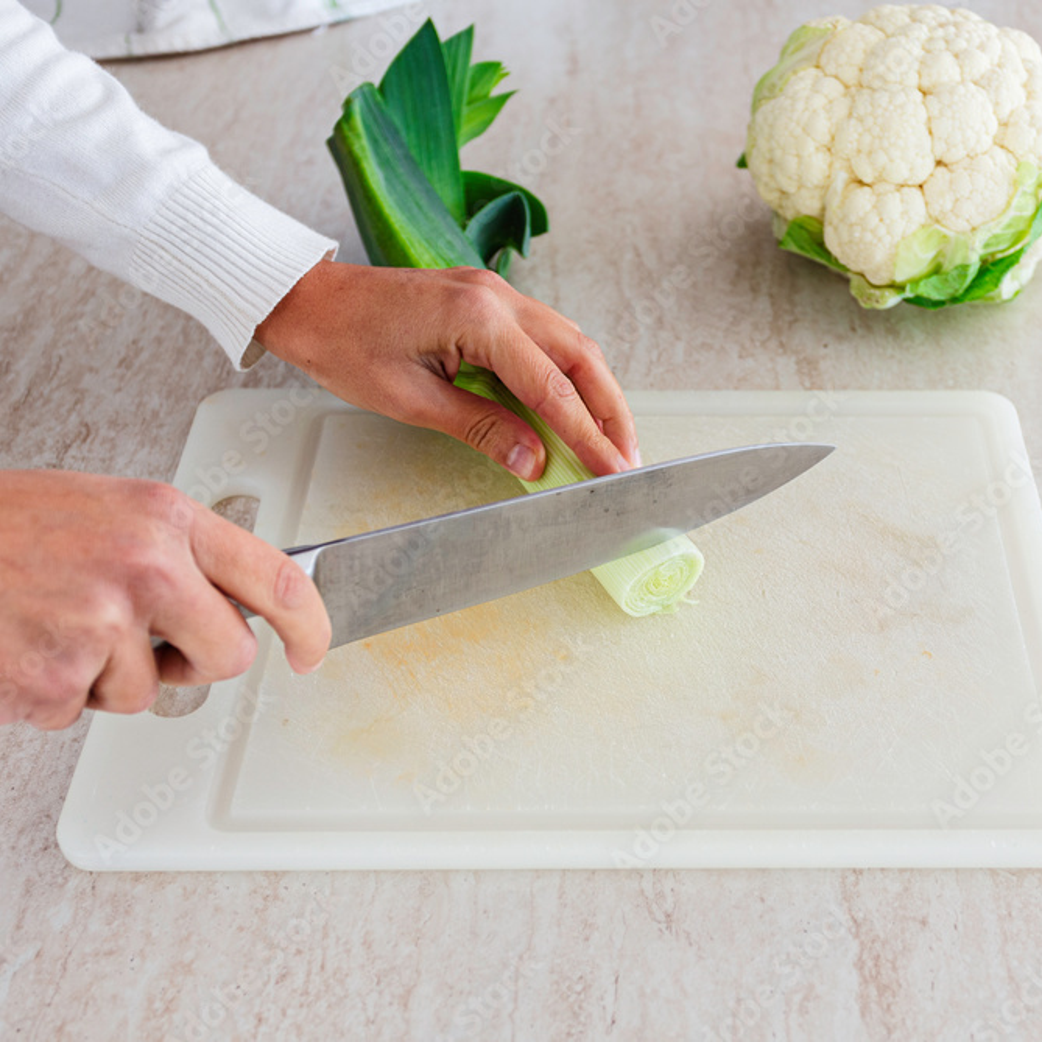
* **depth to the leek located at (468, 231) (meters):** 0.649
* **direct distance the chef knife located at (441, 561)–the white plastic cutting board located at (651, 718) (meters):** 0.088
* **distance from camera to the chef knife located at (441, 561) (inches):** 19.4
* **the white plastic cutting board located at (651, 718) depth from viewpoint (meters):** 0.510
